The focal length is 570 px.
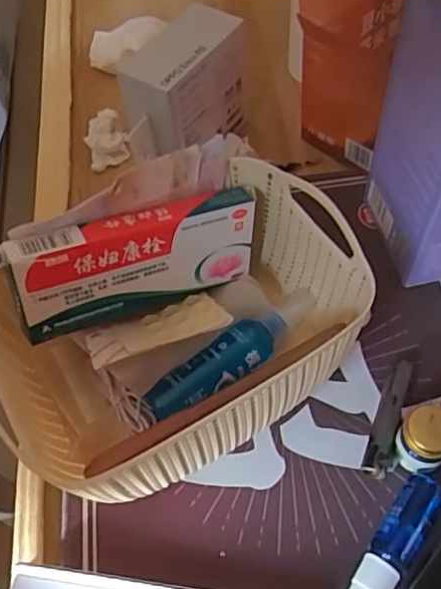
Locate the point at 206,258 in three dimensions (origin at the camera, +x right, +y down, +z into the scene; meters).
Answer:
(-0.009, -0.024, 0.377)

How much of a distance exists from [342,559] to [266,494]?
5.7 cm

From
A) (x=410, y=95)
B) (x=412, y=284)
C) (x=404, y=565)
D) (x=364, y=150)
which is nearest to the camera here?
(x=404, y=565)

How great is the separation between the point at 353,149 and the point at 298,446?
0.809 feet

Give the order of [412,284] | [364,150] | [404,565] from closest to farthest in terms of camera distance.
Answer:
[404,565] → [412,284] → [364,150]

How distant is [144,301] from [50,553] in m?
0.161

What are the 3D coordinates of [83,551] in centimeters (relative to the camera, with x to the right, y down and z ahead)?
(-8.0, 15.1, 33.5)

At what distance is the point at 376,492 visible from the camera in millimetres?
342

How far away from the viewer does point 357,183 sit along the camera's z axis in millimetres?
476

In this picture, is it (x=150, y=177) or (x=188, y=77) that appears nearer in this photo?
(x=150, y=177)

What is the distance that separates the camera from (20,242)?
1.063 feet

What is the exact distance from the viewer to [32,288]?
0.327 m

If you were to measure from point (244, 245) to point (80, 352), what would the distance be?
5.10 inches

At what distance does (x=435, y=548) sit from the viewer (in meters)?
0.308

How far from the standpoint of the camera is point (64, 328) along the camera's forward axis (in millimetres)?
356

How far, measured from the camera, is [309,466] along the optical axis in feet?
1.164

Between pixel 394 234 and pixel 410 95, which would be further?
pixel 394 234

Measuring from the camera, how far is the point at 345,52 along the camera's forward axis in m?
0.397

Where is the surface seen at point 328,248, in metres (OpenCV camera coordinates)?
(0.067, -0.028, 0.351)

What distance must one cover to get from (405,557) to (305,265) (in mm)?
188

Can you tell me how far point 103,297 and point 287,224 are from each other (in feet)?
0.425

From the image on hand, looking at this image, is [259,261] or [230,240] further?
[259,261]

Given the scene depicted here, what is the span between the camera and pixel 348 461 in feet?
1.154
